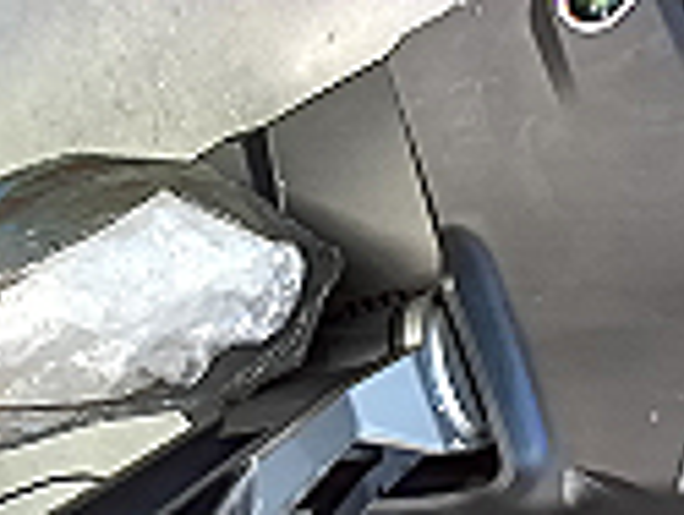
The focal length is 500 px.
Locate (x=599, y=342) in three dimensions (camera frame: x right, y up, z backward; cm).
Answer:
(19.6, -6.5, -37.6)

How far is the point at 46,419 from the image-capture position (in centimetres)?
31.6

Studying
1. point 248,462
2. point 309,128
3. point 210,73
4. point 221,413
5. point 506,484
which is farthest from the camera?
point 210,73

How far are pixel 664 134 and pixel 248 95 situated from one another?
66.0cm

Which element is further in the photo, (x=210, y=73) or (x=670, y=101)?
(x=210, y=73)

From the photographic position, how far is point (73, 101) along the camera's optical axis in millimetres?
1050

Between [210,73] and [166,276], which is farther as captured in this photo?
[210,73]

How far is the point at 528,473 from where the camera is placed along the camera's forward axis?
15.36 inches

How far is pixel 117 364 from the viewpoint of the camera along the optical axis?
310mm

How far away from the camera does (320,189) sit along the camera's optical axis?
22.02 inches

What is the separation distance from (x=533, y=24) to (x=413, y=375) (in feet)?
0.969

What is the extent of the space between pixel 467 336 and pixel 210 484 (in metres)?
0.240

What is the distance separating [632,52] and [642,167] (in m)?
0.086

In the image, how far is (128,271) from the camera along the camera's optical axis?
289mm

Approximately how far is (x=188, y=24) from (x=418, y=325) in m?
0.770

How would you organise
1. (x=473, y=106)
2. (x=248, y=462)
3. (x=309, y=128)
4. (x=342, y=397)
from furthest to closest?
(x=309, y=128)
(x=473, y=106)
(x=342, y=397)
(x=248, y=462)

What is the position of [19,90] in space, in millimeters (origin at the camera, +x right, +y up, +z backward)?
(-736, 382, -1128)

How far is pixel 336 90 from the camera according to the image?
56.3 cm

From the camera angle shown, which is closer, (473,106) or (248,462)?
(248,462)

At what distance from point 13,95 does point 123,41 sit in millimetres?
377

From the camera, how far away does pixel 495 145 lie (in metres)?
0.415

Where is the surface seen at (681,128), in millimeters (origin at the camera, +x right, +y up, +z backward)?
(242, 92, -351)

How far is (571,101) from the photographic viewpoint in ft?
1.269
